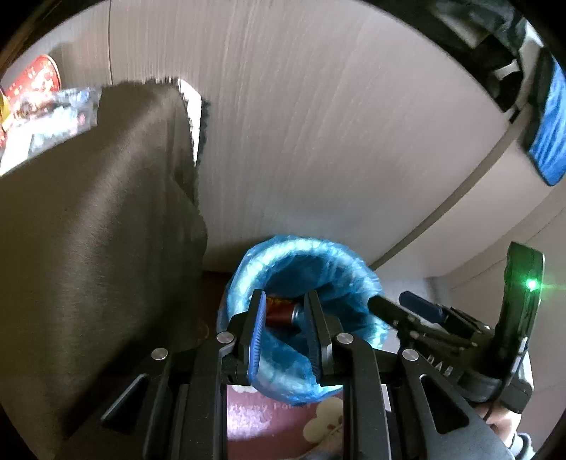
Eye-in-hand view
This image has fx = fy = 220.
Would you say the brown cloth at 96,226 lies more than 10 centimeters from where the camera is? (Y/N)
N

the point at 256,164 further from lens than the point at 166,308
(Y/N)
Y

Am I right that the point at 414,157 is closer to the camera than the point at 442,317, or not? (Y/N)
N

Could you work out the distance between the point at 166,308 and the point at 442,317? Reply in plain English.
The distance separating the point at 166,308 and the point at 442,317 is roughly 24.6 centimeters.

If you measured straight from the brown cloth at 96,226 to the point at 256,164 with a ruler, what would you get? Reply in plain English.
The actual distance between the brown cloth at 96,226 and the point at 256,164 is close to 17.7 centimeters.

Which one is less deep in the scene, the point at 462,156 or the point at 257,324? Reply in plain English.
Of the point at 462,156 and the point at 257,324, nearest the camera position is the point at 257,324.

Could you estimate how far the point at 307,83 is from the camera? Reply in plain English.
The point at 307,83 has a depth from the camera of 14.1 centimeters.

